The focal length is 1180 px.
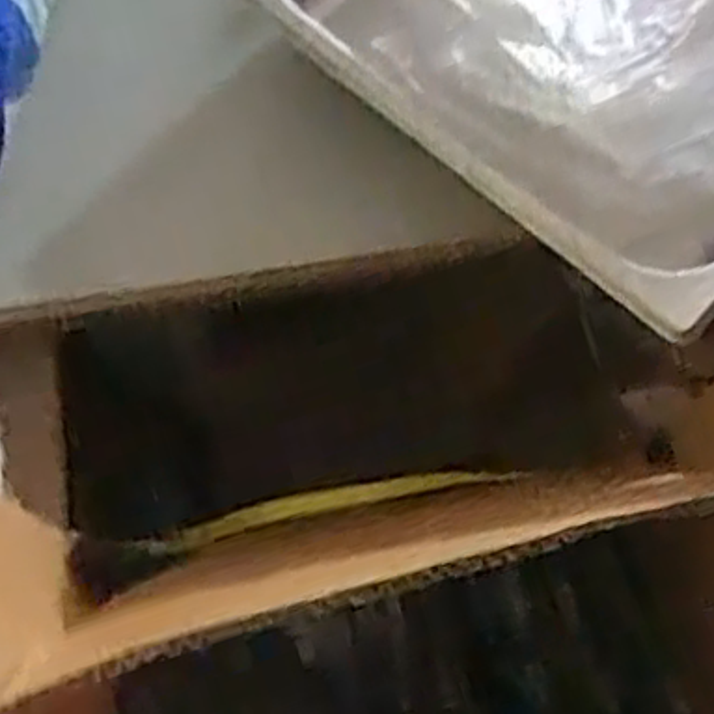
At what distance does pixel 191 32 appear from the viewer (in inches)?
26.60

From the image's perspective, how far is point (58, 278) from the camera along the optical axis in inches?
25.22

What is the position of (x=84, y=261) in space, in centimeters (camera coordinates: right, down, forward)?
(-14.4, -5.0, 64.2)

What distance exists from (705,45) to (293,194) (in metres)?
0.233

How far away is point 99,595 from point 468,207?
285 mm

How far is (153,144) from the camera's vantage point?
665mm

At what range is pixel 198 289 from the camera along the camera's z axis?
0.650m

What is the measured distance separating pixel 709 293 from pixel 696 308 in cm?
1.0

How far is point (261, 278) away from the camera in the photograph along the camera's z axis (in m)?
0.652

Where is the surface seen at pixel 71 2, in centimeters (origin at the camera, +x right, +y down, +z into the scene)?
(-15.7, -19.6, 67.2)

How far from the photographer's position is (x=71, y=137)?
658 millimetres

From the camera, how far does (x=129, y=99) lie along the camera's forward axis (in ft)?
2.185

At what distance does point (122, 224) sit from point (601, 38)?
274 millimetres

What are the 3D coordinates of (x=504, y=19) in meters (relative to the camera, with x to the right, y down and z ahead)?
(0.078, -0.177, 0.621)

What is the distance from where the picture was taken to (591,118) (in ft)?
1.918

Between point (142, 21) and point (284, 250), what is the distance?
0.509 feet

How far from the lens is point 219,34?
26.66 inches

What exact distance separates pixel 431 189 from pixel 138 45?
18.3 cm
